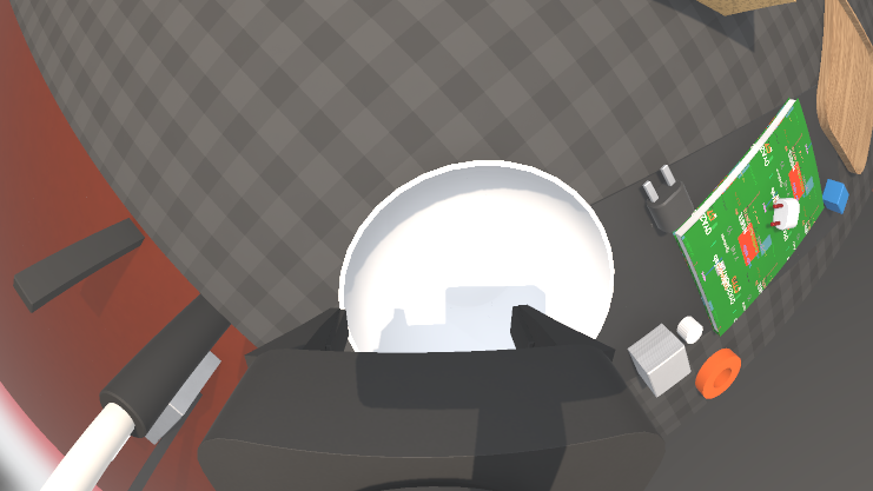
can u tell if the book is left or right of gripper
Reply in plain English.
Right, I think.
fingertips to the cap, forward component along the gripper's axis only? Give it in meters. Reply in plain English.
Something like 0.122 m.
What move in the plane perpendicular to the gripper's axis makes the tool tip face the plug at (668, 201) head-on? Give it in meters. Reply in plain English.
The move is 0.191 m right and 0.031 m up.
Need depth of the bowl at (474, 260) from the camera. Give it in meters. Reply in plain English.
That's 0.277 m.
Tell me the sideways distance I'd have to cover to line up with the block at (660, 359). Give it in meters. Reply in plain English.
Approximately 0.217 m right.
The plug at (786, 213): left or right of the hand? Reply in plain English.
It's right for the plug at (786, 213).
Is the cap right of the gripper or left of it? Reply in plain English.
For the cap, it's right.
